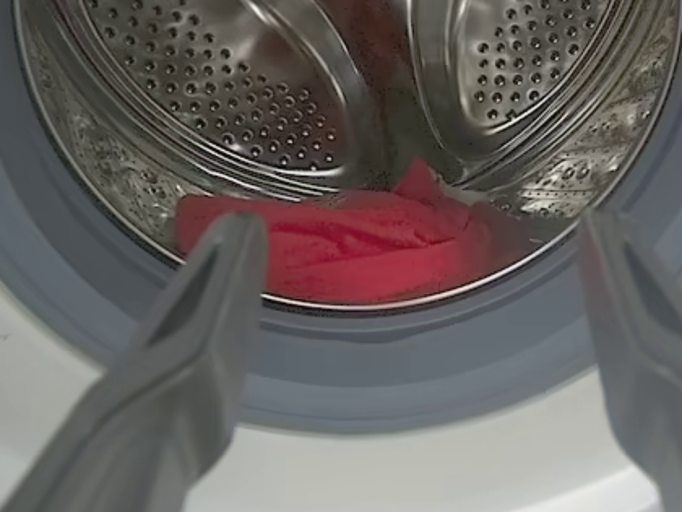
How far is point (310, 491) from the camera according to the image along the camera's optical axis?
16.14 inches

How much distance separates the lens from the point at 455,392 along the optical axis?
376 millimetres

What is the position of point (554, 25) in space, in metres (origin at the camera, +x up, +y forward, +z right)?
(0.202, 0.671, 0.185)

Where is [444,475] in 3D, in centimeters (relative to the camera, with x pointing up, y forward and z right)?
(-10.9, 40.6, 5.2)

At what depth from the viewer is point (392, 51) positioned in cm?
67.6

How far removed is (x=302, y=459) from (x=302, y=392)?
1.65 inches

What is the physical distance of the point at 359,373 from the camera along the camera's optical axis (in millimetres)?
390

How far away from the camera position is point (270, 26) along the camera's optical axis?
67.2 cm

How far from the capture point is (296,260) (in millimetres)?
511

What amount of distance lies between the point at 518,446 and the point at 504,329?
0.059 meters

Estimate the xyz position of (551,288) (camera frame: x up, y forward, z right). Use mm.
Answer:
(-17, 393, 104)

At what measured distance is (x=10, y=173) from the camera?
326mm

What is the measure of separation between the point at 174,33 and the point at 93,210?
1.069 ft

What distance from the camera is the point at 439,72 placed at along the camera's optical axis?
2.254 ft

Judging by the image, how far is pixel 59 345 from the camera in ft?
1.197
